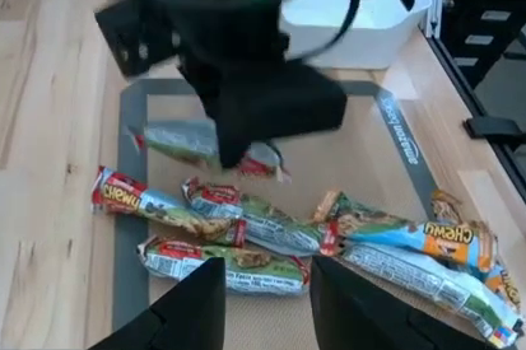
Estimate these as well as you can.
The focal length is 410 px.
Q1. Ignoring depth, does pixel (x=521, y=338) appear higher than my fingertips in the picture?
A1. no

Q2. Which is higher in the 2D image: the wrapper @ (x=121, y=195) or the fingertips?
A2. the wrapper @ (x=121, y=195)

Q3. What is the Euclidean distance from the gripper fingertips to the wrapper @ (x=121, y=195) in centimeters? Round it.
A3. around 22cm

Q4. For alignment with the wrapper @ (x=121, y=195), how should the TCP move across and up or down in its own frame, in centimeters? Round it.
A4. 9cm to the left, then 4cm down

